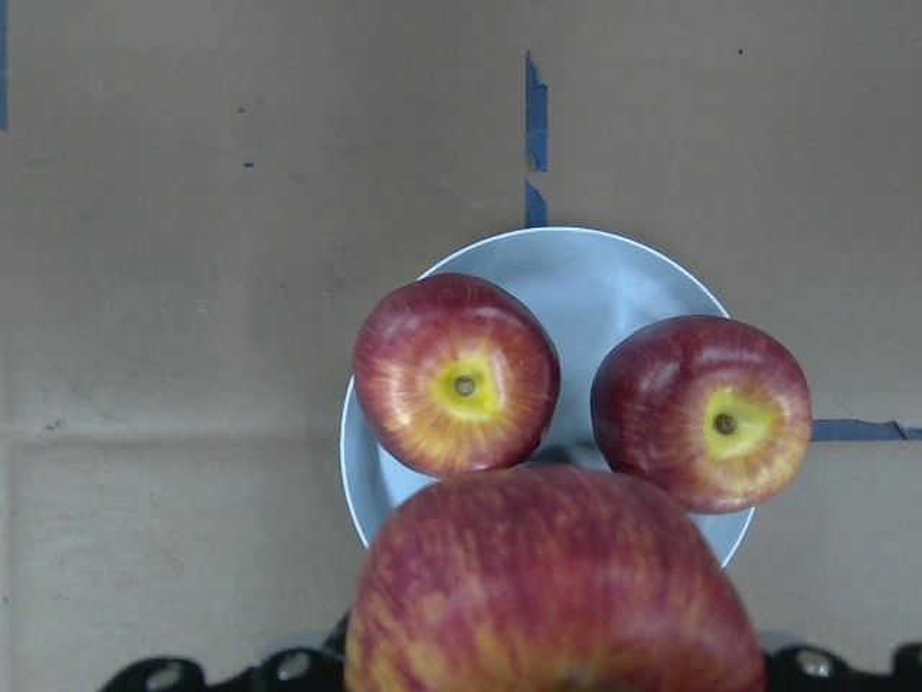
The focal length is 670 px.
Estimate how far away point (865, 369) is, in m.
0.312
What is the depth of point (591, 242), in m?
0.285
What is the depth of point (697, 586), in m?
0.110
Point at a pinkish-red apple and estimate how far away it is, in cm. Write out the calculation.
Location: (699, 402)
Endpoints: (606, 356), (802, 460)
Apparent span = √((802 - 606)² + (460 - 356)²) = 222 px
Real span ≈ 7.9 cm
Distance from the camera = focal length · real span / apparent span = 670 · 7.9 / 222 = 23.8 cm
